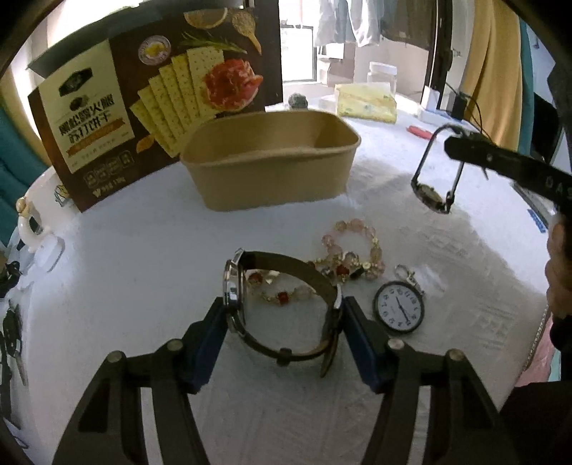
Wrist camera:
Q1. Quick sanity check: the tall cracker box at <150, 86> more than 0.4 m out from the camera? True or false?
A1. False.

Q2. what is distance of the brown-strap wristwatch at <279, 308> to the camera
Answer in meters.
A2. Approximately 0.141 m.

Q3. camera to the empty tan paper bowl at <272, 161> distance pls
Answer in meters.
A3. Approximately 0.158 m.

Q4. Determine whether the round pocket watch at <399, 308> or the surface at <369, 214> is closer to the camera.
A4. The round pocket watch at <399, 308>.

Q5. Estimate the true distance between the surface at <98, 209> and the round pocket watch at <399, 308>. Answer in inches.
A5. Approximately 14.1 in.

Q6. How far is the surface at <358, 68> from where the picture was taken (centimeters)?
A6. Approximately 158.9 cm.

